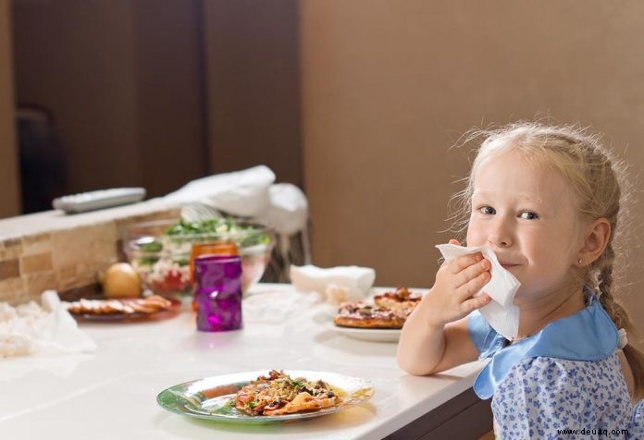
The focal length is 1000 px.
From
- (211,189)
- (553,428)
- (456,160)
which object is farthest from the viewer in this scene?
(456,160)

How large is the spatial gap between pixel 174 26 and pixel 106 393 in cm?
324

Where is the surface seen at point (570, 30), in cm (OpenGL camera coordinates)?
(88, 67, -356)

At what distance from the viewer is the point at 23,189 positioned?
14.4ft

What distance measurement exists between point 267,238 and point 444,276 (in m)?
0.85

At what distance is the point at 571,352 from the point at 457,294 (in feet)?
0.55

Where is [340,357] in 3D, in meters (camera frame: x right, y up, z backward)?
(0.03, -0.21, -1.56)

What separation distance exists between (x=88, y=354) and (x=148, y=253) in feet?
1.42

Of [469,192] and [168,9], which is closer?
[469,192]

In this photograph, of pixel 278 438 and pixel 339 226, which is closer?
pixel 278 438

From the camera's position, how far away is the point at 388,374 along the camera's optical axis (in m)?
1.44

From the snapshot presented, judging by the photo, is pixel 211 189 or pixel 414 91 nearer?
pixel 211 189

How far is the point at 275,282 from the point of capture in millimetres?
2955

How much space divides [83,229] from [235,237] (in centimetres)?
32

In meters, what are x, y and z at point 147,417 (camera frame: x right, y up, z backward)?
(-0.22, -0.25, -1.24)

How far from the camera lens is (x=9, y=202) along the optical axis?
3.98m

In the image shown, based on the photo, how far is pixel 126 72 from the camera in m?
4.38

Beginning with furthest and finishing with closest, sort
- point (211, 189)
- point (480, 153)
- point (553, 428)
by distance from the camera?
point (211, 189), point (480, 153), point (553, 428)

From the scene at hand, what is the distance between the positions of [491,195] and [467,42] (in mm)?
2638

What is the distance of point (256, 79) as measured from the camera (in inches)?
163

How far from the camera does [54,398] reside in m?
1.35

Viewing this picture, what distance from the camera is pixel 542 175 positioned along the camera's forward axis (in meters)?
1.20

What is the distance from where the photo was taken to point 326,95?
4070 millimetres
